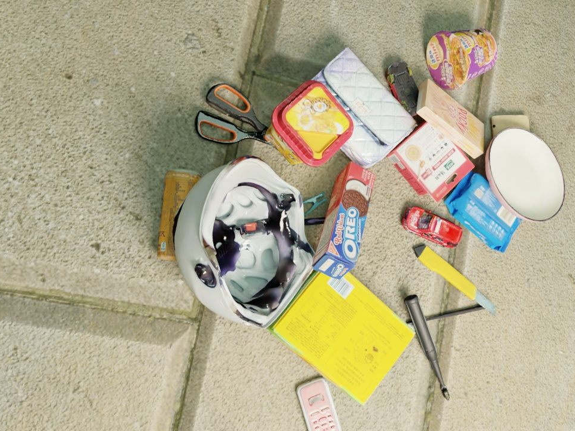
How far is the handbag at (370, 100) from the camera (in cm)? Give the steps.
Endpoints: (319, 71), (391, 150)
True size ~ 19.3 cm
Size in the image = sqrt((391 - 319)**2 + (150 - 71)**2) = 107 px
Focal length ~ 550 px
Distance = focal length * true size / size in the image = 550 * 19.3 / 107 = 99.2 cm
